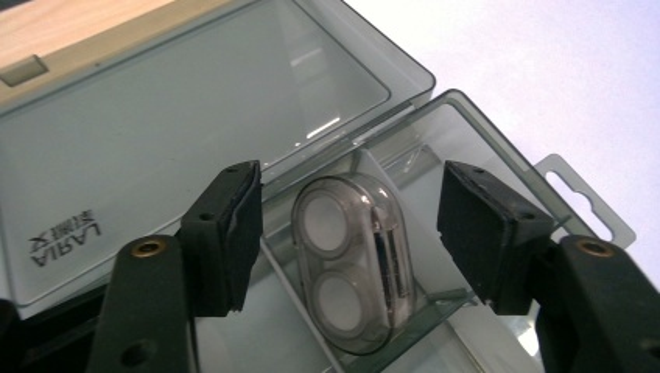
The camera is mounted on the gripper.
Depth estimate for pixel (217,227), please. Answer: 6.6 centimeters.
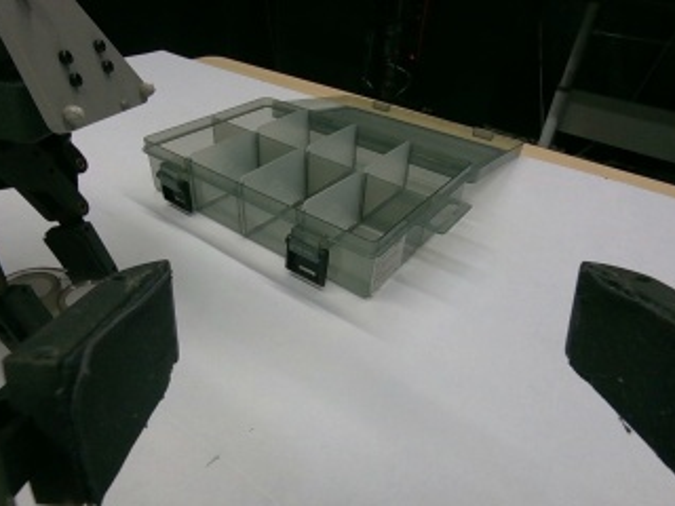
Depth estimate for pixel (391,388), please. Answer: 21.3 centimeters.
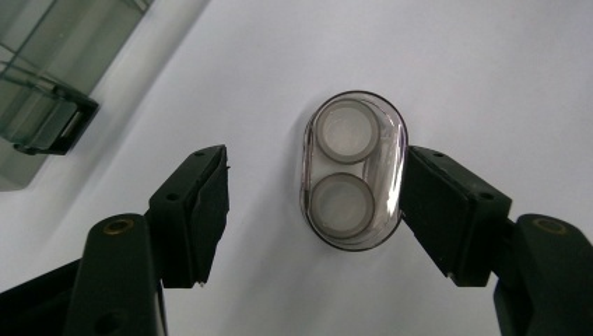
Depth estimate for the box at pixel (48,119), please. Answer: 10.9 centimeters.
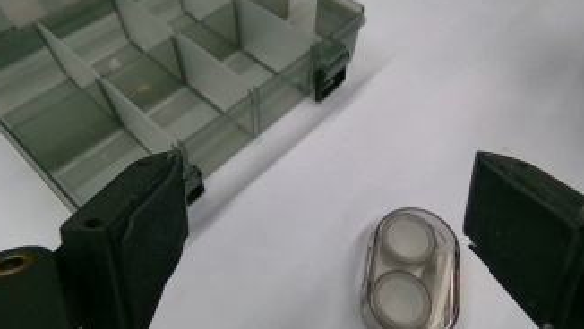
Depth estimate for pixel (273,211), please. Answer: 20.9 centimeters.
